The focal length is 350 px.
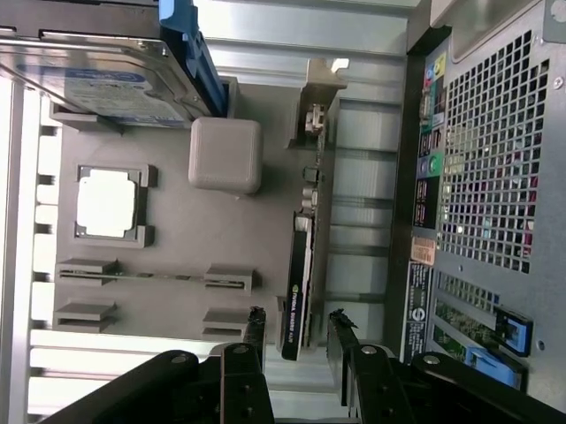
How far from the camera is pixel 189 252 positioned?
28.1cm

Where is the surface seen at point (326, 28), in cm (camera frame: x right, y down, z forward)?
(3.7, -15.4, 28.4)

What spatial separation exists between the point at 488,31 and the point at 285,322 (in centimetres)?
20.6

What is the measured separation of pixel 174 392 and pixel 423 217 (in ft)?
0.718

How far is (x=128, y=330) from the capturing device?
282 mm

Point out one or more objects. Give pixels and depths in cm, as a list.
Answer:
- gpu (302, 265): 20.8 cm

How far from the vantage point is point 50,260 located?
283mm

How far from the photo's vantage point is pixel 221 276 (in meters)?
0.259

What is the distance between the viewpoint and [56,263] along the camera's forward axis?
25.5 cm

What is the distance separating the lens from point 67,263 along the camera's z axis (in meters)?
0.258

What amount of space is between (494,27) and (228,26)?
0.193 m

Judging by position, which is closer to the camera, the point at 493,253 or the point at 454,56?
the point at 493,253

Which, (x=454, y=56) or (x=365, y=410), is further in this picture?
(x=454, y=56)

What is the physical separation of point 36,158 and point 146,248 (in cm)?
11.6

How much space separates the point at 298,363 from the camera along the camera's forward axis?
0.292 metres

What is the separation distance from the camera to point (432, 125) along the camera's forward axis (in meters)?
0.252

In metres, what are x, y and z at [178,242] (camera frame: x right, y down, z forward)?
(-0.084, 0.021, 0.281)

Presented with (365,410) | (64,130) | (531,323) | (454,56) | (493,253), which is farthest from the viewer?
(64,130)
